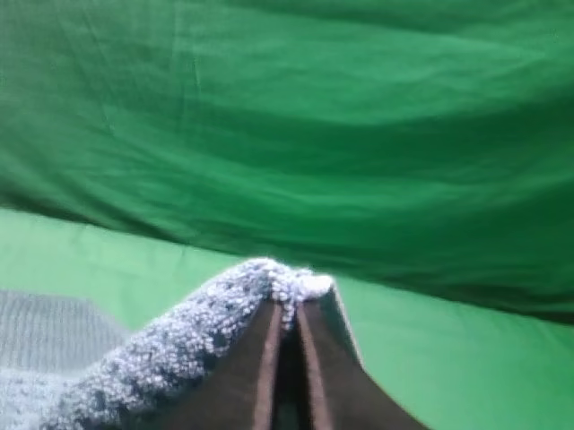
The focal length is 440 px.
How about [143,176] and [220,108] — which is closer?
[220,108]

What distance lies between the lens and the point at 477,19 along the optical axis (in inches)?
12.87

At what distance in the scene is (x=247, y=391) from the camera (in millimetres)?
76

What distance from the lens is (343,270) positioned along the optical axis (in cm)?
57.8

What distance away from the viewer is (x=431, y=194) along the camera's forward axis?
462 mm

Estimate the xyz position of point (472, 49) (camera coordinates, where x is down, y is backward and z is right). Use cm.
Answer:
(-11.9, -34.2, 14.3)

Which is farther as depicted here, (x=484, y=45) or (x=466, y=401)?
(x=466, y=401)

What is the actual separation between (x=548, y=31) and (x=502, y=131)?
9.0 centimetres

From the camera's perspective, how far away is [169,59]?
428 millimetres

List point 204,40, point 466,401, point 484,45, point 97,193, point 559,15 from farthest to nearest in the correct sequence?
point 97,193 → point 466,401 → point 204,40 → point 484,45 → point 559,15

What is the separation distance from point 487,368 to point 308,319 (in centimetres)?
44.7

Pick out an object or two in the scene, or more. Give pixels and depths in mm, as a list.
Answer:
- towel (188, 350): 124 mm

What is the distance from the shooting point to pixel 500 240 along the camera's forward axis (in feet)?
1.597

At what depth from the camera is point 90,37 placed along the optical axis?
1.432 feet

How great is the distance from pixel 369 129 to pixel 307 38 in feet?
0.338

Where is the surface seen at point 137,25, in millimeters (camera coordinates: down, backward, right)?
(-165, -411, -136)

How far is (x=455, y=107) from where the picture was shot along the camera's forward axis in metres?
0.380

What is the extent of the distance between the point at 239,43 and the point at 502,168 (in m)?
0.268
